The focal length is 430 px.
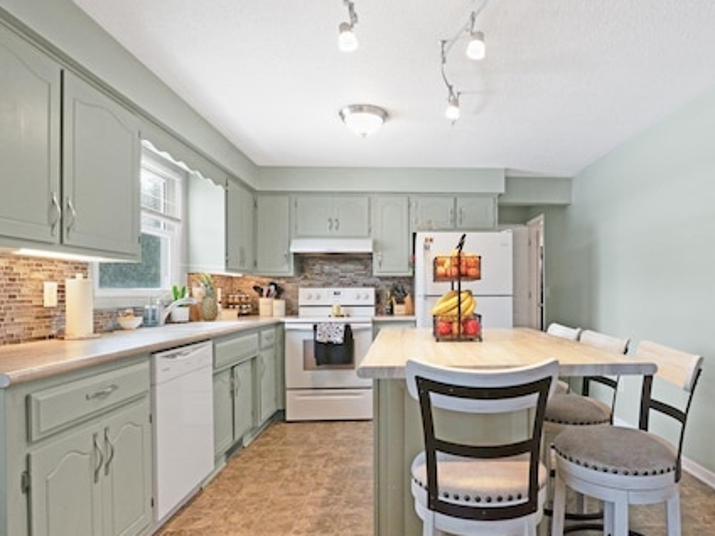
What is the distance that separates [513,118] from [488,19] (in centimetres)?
112

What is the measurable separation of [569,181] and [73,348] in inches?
169

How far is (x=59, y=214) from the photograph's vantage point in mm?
1981

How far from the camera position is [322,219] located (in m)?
4.37

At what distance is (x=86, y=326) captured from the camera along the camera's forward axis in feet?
7.61

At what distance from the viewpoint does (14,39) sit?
181 centimetres

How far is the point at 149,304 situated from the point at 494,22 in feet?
8.95

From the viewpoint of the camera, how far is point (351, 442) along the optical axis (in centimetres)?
322

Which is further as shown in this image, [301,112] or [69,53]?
[301,112]

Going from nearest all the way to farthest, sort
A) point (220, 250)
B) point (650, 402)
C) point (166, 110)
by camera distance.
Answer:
1. point (650, 402)
2. point (166, 110)
3. point (220, 250)

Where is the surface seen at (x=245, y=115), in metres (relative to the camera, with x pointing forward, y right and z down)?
(3.13, -0.71, -1.01)

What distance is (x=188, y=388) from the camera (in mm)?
2361

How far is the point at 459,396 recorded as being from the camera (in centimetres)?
102

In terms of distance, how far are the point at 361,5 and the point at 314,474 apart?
252 centimetres

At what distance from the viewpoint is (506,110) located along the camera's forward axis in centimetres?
276

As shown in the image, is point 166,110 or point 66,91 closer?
point 66,91

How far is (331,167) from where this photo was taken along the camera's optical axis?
4.30 m

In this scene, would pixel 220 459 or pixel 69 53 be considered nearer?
pixel 69 53

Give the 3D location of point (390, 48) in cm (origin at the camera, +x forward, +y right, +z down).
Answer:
(217, 18, -106)

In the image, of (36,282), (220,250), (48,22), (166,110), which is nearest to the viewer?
(48,22)

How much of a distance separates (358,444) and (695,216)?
2.75 meters

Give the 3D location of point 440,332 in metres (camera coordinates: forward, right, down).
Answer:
(1.95, 0.40, 0.31)

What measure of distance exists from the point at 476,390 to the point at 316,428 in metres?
2.86
